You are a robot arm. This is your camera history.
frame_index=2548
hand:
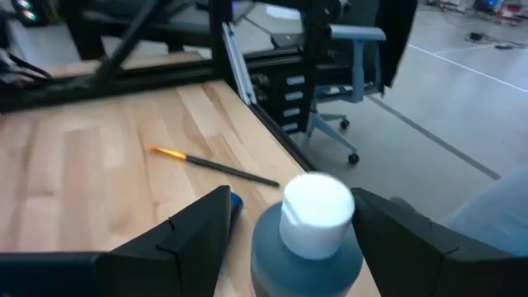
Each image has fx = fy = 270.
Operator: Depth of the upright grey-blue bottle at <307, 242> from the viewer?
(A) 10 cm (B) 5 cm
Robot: A
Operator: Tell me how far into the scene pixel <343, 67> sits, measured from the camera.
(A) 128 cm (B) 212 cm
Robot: A
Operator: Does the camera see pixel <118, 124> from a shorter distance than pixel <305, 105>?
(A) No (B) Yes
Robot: B
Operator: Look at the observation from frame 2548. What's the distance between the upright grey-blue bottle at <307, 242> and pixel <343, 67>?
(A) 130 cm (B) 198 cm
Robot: A
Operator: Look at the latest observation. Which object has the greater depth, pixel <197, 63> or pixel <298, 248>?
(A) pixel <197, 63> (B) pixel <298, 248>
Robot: A
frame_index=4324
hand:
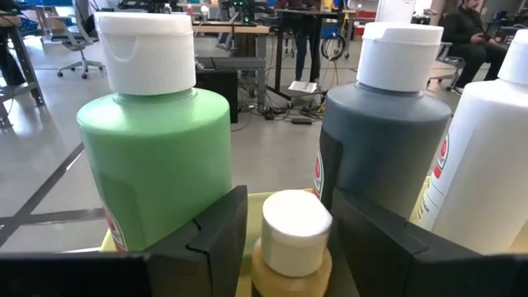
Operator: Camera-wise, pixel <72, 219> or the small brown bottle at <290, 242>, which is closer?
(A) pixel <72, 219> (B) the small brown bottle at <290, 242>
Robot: B
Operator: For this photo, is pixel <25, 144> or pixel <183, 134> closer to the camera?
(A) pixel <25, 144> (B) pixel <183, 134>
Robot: B
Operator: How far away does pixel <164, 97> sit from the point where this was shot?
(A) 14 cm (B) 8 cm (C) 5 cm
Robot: B
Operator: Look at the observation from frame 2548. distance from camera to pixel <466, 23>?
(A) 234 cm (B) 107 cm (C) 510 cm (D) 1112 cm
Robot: C
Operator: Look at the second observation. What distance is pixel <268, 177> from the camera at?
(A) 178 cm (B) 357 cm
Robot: A
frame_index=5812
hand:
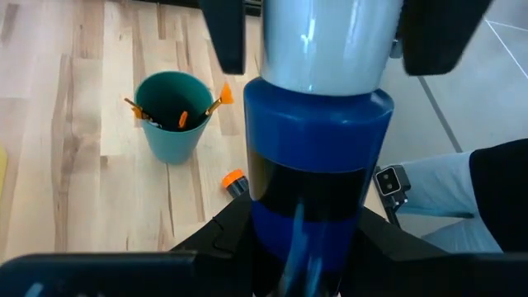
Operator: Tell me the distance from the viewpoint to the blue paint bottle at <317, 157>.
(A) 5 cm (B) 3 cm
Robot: A
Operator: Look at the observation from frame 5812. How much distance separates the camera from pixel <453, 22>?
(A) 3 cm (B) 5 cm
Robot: B
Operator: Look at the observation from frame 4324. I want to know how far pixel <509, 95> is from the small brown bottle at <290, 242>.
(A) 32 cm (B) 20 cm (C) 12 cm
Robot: C
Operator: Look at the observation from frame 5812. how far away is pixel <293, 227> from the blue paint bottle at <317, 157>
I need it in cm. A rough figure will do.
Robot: 2 cm
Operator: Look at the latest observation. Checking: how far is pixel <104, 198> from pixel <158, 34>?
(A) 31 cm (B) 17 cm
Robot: A
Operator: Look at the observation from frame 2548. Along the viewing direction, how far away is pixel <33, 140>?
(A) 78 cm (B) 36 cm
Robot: B
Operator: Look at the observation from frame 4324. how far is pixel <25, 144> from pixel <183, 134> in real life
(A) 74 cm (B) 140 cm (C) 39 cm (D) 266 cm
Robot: D
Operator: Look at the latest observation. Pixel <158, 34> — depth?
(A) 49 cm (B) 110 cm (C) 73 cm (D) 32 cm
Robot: A
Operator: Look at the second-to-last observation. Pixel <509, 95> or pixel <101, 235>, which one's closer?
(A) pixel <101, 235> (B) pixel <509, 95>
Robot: B
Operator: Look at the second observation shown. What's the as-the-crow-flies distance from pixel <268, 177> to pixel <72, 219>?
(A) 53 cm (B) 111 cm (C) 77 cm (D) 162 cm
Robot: B
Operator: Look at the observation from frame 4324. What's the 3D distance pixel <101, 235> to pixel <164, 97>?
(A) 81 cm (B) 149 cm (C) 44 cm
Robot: B
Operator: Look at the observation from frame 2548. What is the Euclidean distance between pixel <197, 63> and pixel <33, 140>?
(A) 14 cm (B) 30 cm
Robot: B
